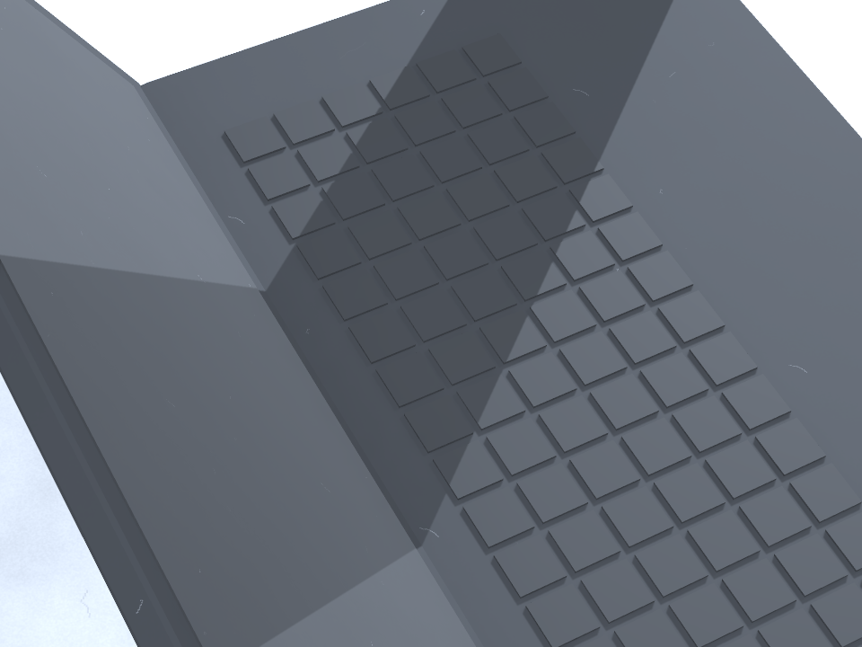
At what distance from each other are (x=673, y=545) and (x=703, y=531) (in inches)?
0.43

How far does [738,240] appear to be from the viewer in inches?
26.05

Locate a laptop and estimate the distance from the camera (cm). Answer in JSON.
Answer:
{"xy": [445, 328], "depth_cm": 63.1}

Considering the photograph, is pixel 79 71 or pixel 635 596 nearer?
pixel 635 596

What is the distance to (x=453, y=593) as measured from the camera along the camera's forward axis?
0.574m

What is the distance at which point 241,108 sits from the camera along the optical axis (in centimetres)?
68.6

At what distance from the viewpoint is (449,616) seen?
21.71 inches

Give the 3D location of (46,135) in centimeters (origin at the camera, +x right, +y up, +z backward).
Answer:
(-10.5, 5.2, -53.3)

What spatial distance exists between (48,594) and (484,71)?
0.249 m

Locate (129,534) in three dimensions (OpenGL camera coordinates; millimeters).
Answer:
(-59, -41, -384)

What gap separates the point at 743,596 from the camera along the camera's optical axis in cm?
57.7

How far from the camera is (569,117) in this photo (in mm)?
692

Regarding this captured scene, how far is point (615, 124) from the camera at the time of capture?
69.1 cm

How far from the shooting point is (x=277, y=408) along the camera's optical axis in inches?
21.50

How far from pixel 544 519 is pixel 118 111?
0.190 m

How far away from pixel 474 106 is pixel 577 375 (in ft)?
0.393

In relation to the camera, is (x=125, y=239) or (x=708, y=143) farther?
(x=708, y=143)
